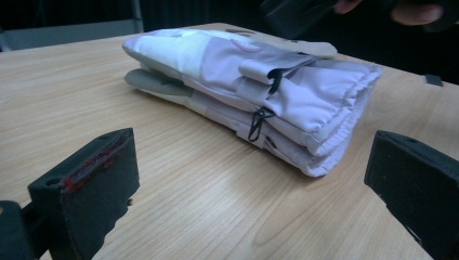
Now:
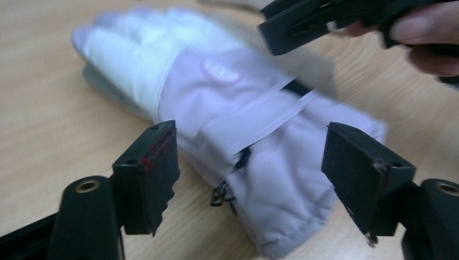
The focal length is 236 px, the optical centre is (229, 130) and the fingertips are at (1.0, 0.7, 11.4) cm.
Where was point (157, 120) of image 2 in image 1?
[200, 78]
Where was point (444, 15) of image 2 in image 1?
out of view
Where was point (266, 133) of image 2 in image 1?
[292, 65]
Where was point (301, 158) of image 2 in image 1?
[320, 81]
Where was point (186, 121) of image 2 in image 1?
[225, 74]
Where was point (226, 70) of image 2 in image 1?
[251, 45]
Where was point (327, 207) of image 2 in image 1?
[352, 97]
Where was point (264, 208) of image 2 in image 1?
[301, 108]
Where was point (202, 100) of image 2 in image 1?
[235, 61]
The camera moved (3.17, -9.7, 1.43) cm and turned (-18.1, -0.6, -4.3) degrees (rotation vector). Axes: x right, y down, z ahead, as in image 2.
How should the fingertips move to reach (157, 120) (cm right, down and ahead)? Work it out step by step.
In image 1: (200, 78)
Lens distortion: small
With the camera's turn undone = (200, 78) rotated by (18.1, 0.6, 4.3) degrees = (206, -11)
Disparity in y = -11 − 120 = -131 px
Pixels from centre = -11 − 130 = -141 px
Depth = (focal length × move down − pixels from centre × move ahead) / disparity = (236 × (-9.7) − (-141) × 1.43) / (-131) = (-2289.2 − (-201.63)) / (-131) = -2087.57 / (-131) = 15.9 cm
Right of the camera = (x − centre x) × depth / focal length = (157 − 229) × 15.9 / 236 = -4.9 cm
Down from the camera = (y − centre y) × depth / focal length = (120 − 130) × 15.9 / 236 = -0.7 cm
Offset = (right, down, depth) − fingertips = (-4.9, -0.7, 15.9) − (1.0, 0.7, 11.4) = (-5.9, -1.4, 4.5) cm
Between the fingers? no
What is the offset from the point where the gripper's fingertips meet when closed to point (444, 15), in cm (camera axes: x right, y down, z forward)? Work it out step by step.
In image 1: out of view, so can't triangulate
Depth by eye ≈ 11.6 cm
Right of the camera = (x − centre x) × depth / focal length = (444 − 229) × 11.6 / 236 = 10.6 cm
Down from the camera = (y − centre y) × depth / focal length = (15 − 130) × 11.6 / 236 = -5.7 cm
Offset = (right, down, depth) − fingertips = (10.6, -5.7, 11.6) − (1.0, 0.7, 11.4) = (9.6, -6.4, 0.2) cm
Between the fingers? no
